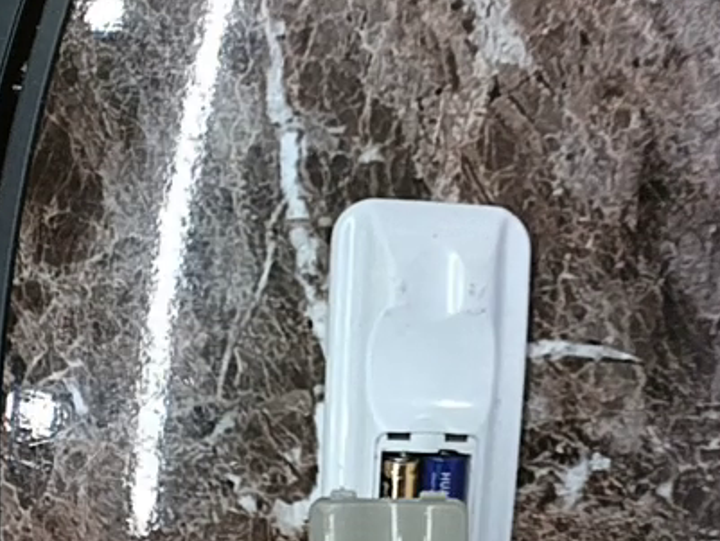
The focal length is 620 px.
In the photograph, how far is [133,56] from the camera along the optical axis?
16.5cm

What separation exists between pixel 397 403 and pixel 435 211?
1.80 inches

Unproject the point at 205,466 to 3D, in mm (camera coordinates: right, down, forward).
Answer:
(-43, 53, 158)

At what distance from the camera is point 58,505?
0.157m

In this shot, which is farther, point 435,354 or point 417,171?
point 417,171

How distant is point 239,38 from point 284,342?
0.086 meters

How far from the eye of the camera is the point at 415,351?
139 mm

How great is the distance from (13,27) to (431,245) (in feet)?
0.485

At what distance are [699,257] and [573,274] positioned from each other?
41 millimetres

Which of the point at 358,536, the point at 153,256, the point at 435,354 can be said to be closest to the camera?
the point at 358,536

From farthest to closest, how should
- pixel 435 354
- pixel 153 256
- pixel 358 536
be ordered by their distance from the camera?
pixel 153 256, pixel 435 354, pixel 358 536

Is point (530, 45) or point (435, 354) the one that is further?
point (530, 45)

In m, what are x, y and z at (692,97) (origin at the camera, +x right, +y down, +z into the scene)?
(0.100, -0.055, 0.165)

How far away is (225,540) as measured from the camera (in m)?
0.157

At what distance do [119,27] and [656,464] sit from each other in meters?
0.204

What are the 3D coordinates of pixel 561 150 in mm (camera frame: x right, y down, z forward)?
(56, -34, 164)

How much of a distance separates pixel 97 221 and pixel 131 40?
5.4 cm

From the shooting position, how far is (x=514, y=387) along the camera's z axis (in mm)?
145

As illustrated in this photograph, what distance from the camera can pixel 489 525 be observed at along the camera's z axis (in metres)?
0.140

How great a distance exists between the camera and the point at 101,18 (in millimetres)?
165

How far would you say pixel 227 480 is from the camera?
15.8cm

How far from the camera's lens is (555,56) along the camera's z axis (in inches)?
6.50

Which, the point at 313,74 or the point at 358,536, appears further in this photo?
the point at 313,74
